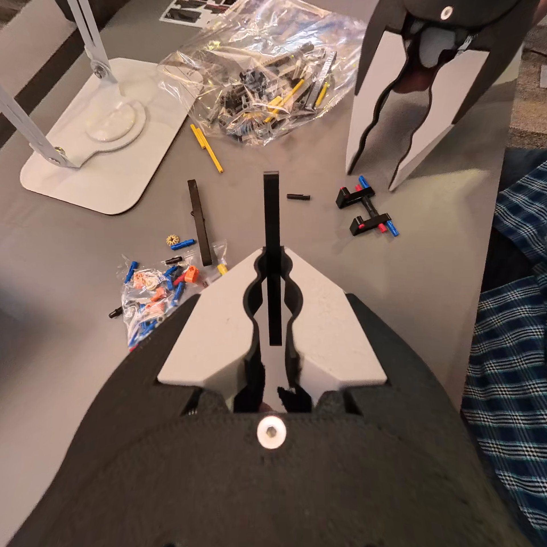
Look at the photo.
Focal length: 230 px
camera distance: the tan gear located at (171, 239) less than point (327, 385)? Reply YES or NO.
NO
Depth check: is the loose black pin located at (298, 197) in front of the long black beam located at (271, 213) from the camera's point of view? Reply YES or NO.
NO
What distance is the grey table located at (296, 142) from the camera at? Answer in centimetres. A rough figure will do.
~26cm
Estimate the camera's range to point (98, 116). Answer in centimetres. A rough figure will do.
~29cm
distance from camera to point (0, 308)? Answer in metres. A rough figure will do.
~0.23m
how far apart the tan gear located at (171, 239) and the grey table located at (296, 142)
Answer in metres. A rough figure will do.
~0.18m
